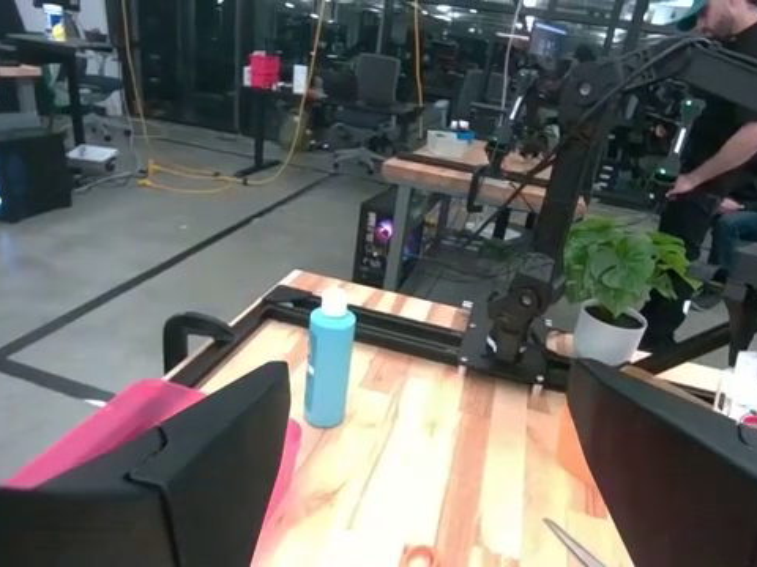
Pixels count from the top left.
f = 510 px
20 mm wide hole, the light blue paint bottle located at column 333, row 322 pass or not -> nope
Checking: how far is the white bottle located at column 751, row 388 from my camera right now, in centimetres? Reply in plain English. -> The distance between the lens and the white bottle located at column 751, row 388 is 53.5 cm.
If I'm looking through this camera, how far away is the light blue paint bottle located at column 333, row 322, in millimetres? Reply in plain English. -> The range from the camera to the light blue paint bottle located at column 333, row 322 is 547 mm.
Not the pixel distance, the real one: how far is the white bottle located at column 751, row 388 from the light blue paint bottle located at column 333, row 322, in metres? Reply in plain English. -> The straight-line distance between the white bottle located at column 751, row 388 and the light blue paint bottle located at column 333, row 322 is 0.448 m.
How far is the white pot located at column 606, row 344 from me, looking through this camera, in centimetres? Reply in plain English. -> The white pot located at column 606, row 344 sits 75.0 cm from the camera.
